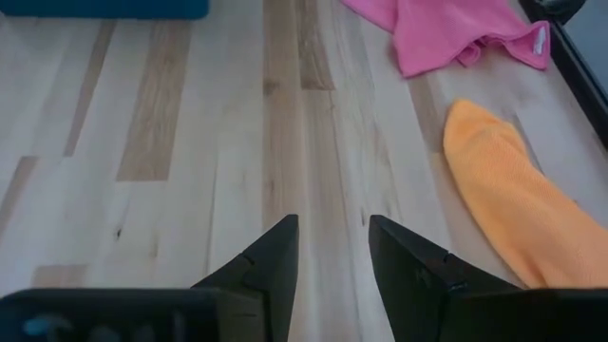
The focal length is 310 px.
Question: Trimming one side off the image so that the pink towel at (x=442, y=28) stays in, which side goes, the left or right?
Answer: left

Question: If only the left half of the picture were kept, would the orange towel at (x=547, y=237) be cropped out?
Answer: yes

Question: After exchanging the two side halves of this picture, would the left half contain the orange towel at (x=547, y=237)?
Answer: yes

Question: If the photo were rotated 180 degrees, which side would the pink towel at (x=442, y=28) end up on, right or left?
Answer: left

